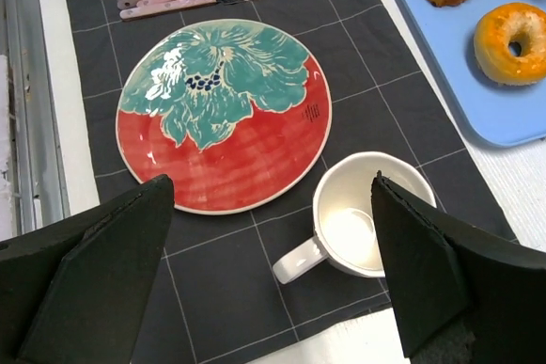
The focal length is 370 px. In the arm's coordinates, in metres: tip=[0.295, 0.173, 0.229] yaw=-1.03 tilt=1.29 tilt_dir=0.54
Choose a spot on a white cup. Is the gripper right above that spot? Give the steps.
White cup: pixel (345, 239)
Going straight down, the gripper lands at: (283, 249)
Offset right in the picture ≈ 0.056 m
Offset up in the picture ≈ 0.007 m
Picture right, in the arm's axes = (cos(yaw), sin(yaw)) = (cos(-1.03), sin(-1.03)) = (0.515, -0.857)
Picture up, in the arm's axes = (-sin(yaw), cos(yaw)) = (0.857, 0.515)
Move = offset right · picture right + offset up · picture up = 0.056 · (0.515, -0.857) + 0.007 · (0.857, 0.515) = (0.035, -0.044) m
Target = tip + move = (0.295, 0.173) + (0.035, -0.044) = (0.330, 0.129) m
Length of the move = √(0.035² + (-0.044)²) = 0.056 m
Lined up (within 0.02 m)? 0.056 ≥ 0.02, so no
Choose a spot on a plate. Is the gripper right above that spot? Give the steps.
Plate: pixel (224, 110)
Going straight down, the gripper lands at: (283, 249)
Offset right in the picture ≈ -0.064 m
Offset up in the picture ≈ 0.141 m
Picture right, in the arm's axes = (cos(yaw), sin(yaw)) = (cos(-1.03), sin(-1.03)) = (0.515, -0.857)
Picture up, in the arm's axes = (-sin(yaw), cos(yaw)) = (0.857, 0.515)
Move = offset right · picture right + offset up · picture up = -0.064 · (0.515, -0.857) + 0.141 · (0.857, 0.515) = (0.088, 0.127) m
Target = tip + move = (0.295, 0.173) + (0.088, 0.127) = (0.383, 0.300) m
Length of the move = √(0.088² + 0.127²) = 0.155 m
Lined up (within 0.02 m)? 0.155 ≥ 0.02, so no
